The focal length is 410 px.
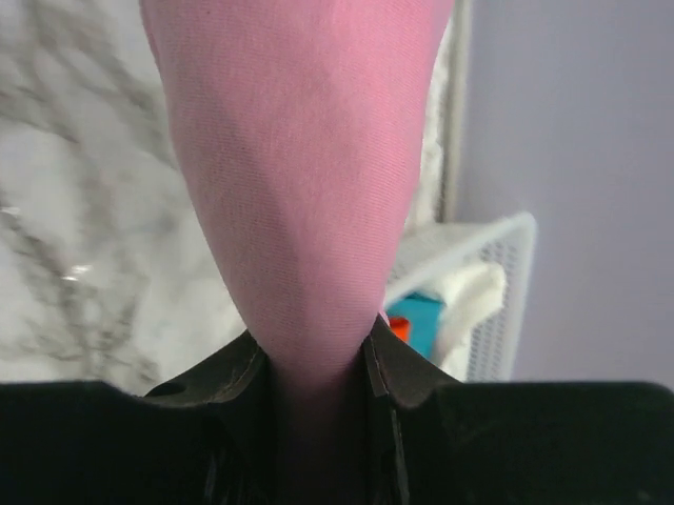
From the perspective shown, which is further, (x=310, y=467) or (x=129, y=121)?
(x=129, y=121)

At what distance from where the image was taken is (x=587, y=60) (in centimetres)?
35.2

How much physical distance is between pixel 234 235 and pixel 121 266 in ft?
0.70

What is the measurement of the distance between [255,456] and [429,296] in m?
0.37

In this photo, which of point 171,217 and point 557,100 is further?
point 557,100

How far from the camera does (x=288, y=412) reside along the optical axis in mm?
109

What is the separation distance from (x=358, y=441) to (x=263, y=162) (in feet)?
0.25

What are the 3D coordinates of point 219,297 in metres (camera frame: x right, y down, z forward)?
(-0.096, 0.034, 0.330)

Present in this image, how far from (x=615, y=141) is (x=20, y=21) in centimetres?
42.3

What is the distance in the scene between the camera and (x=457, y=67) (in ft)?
1.41

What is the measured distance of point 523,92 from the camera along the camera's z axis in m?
0.40

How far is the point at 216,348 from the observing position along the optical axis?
0.34 metres

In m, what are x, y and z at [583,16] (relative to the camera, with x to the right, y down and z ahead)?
(0.205, -0.201, 0.344)

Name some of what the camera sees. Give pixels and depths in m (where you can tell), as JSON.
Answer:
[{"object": "small basket", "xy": [495, 242]}, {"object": "t-shirt", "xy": [305, 158], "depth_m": 0.089}]

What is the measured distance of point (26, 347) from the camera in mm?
249

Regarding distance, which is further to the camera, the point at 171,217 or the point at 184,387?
the point at 171,217

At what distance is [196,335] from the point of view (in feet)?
1.07

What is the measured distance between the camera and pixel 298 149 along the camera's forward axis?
0.09 meters
